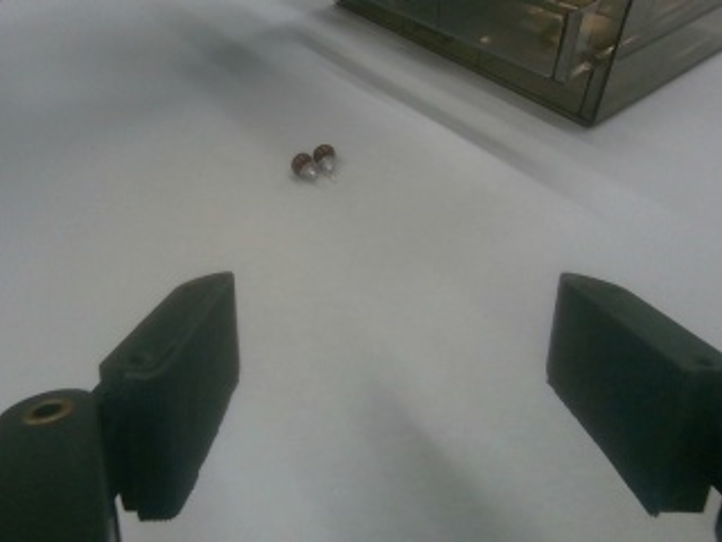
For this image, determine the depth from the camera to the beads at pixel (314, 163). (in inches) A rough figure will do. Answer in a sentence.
It's about 10 in away.
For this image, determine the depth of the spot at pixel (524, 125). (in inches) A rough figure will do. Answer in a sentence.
It's about 10 in away.
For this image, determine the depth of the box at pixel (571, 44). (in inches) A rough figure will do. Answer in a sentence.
It's about 9 in away.
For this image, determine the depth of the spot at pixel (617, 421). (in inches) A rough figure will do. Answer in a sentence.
It's about 3 in away.
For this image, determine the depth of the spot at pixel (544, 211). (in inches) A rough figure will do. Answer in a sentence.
It's about 9 in away.
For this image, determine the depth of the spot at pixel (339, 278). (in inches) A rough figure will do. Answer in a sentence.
It's about 8 in away.
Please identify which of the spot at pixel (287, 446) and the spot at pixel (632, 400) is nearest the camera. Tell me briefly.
Going with the spot at pixel (632, 400).
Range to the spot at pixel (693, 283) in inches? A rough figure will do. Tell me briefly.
Maybe 7 in.
